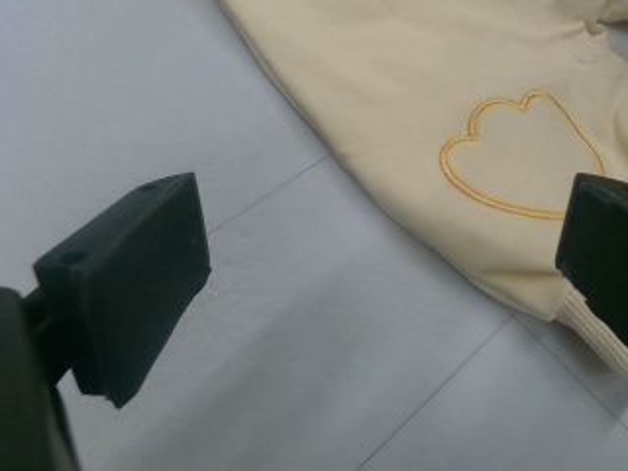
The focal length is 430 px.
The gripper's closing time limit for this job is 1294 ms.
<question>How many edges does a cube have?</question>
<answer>A cube has twelve edges.</answer>
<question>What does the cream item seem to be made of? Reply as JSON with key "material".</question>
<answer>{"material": "fabric"}</answer>
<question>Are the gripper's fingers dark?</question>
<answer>Yes, they are dark.</answer>
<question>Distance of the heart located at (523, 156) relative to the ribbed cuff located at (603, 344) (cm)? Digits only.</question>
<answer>7.1</answer>
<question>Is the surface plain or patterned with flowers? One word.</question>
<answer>Plain</answer>
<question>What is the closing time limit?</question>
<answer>1294 ms</answer>
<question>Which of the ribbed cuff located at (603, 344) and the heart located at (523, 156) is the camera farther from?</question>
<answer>heart</answer>
